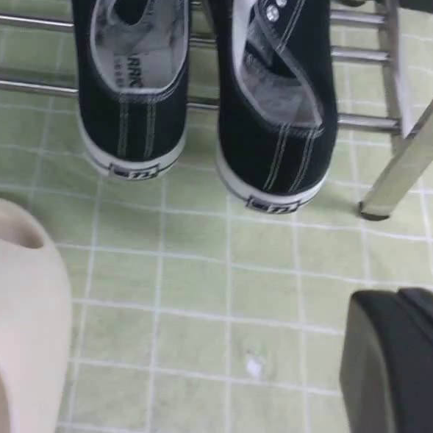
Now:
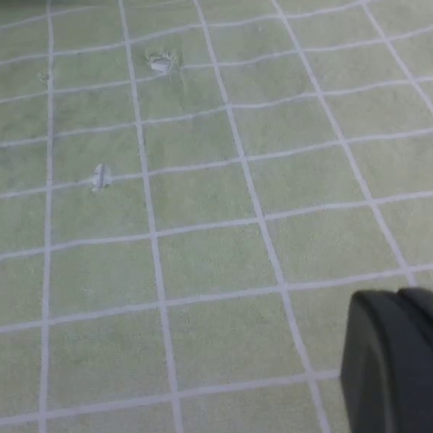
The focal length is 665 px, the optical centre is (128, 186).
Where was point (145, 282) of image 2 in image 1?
out of view
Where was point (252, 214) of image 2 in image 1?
out of view
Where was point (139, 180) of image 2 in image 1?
out of view
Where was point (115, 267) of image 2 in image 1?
out of view
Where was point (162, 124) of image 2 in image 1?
out of view
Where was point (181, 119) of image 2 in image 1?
out of view
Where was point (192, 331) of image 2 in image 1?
out of view
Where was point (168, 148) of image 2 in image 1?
out of view
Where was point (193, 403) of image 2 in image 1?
out of view
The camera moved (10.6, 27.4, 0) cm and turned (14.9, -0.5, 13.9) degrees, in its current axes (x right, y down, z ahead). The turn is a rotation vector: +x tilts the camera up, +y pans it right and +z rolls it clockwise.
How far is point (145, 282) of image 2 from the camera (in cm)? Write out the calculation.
Same point in image 1: out of view, so can't triangulate
Depth by eye ≈ 28.5 cm
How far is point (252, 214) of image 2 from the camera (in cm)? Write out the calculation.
Same point in image 1: out of view, so can't triangulate
Depth by eye ≈ 30.2 cm
